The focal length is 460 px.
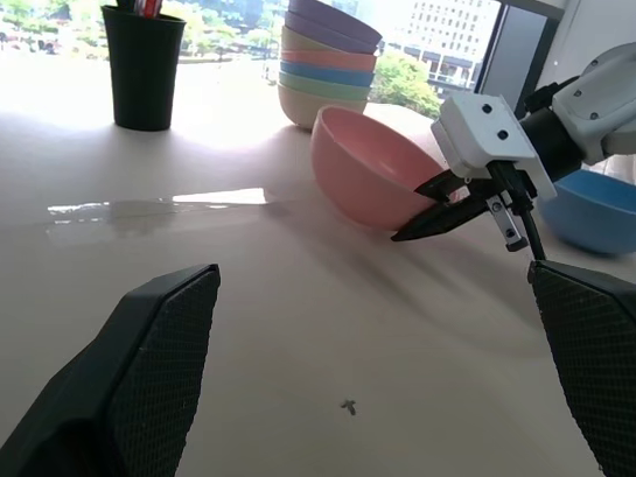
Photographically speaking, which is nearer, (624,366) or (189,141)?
(624,366)

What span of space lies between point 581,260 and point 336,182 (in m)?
0.240

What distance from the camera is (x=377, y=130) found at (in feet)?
1.324

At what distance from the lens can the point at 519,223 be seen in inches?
11.28

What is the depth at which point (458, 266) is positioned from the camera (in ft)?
1.114

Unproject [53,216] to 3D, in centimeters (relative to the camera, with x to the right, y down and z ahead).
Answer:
(-17.7, -1.5, 31.0)

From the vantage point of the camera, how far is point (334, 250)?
331 millimetres

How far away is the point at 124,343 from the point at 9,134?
0.456 m

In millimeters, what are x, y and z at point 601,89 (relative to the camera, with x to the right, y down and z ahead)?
(168, -89, 264)

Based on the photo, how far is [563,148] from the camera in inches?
10.95

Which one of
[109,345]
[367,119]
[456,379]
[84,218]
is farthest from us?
[367,119]

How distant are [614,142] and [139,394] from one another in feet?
0.979

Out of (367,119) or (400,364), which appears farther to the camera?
(367,119)

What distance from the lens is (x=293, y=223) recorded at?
1.175 ft

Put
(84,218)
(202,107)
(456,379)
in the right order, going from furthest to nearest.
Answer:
(202,107) → (84,218) → (456,379)

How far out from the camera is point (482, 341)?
0.857ft

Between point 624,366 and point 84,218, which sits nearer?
point 624,366

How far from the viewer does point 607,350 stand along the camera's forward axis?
7.4 centimetres

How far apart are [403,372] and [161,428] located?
0.562ft

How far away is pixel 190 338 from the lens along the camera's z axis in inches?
3.39

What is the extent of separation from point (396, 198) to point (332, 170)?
48mm

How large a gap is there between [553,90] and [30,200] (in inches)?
14.39

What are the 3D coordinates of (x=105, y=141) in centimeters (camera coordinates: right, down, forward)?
(-20.8, -9.6, 45.5)
